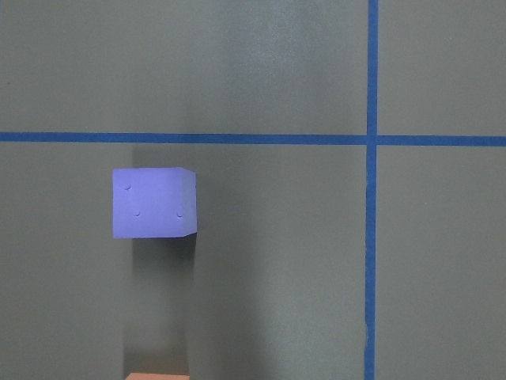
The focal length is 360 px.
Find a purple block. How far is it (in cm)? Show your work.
Location: (153, 198)
Edge pixels: (154, 168), (154, 237)
Size in the image = 237 − 168 = 69 px
Actual size ≈ 5.9 cm
Distance from the camera = focal length × actual size ÷ size in the image = 360 × 5.9 ÷ 69 = 30.8 cm
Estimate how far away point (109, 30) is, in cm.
38.7
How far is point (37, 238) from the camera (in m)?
0.381
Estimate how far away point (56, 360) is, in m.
0.375
